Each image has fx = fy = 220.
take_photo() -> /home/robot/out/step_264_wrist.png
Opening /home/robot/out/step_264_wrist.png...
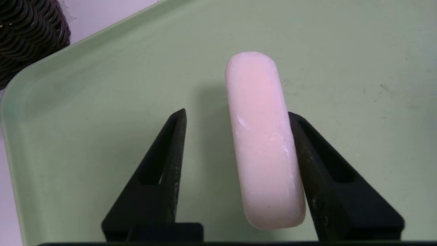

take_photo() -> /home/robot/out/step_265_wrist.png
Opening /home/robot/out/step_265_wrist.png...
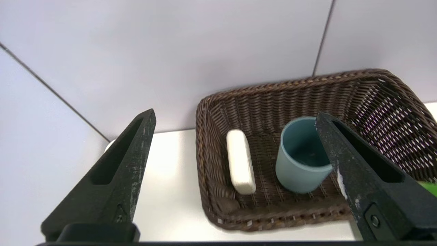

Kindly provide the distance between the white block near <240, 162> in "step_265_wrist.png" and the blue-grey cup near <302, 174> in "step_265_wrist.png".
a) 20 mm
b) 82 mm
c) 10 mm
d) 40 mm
b)
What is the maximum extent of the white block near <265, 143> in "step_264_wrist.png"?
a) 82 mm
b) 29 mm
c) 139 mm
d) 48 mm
a)
